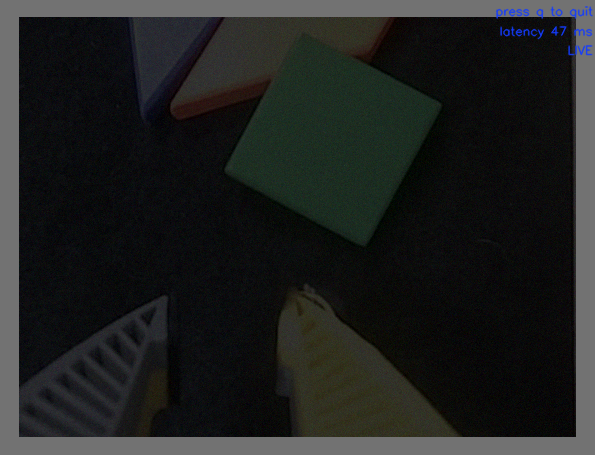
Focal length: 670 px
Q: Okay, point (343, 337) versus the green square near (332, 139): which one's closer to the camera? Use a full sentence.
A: When point (343, 337) and the green square near (332, 139) are compared by distance to the camera, the closer is point (343, 337).
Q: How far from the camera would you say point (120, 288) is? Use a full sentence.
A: The distance from the camera to point (120, 288) comes out to 15.3 cm.
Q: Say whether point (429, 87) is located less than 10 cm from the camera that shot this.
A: no
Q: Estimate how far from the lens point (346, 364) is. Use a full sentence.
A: Point (346, 364) sits 11.5 cm from the camera.
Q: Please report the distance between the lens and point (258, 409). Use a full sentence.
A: The depth of point (258, 409) is 14.8 cm.
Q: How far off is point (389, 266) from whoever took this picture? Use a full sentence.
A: The depth of point (389, 266) is 15.5 cm.
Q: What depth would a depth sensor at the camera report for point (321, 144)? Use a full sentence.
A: The camera sees point (321, 144) at a depth of 14.7 cm.
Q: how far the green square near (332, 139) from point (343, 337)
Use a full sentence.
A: Going straight from the green square near (332, 139) to point (343, 337) covers 4.6 cm.
